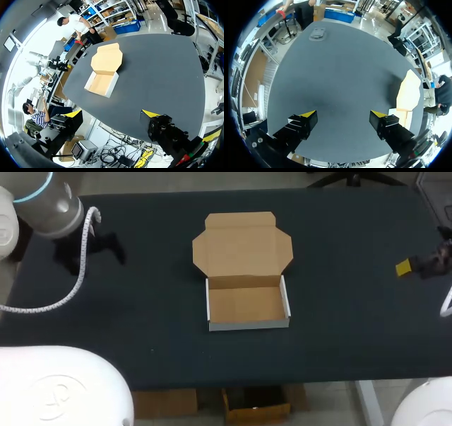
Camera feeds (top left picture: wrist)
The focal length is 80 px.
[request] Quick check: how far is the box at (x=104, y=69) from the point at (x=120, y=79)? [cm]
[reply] I'd say 12.5 cm.
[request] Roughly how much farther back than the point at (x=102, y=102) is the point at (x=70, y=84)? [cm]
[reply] Looks like 32.0 cm.
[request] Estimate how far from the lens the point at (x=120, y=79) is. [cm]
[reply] I'd estimate 43.4 cm.
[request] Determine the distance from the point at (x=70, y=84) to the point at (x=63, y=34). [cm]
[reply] Looks like 345.2 cm.
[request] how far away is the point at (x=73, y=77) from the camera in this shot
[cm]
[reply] About 76.8 cm from the camera.
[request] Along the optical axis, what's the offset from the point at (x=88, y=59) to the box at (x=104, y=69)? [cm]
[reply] Around -28.9 cm, I think.
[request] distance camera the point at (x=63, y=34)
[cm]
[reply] Maybe 262.9 cm.
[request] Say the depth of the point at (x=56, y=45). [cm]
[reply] It's 243.0 cm away.
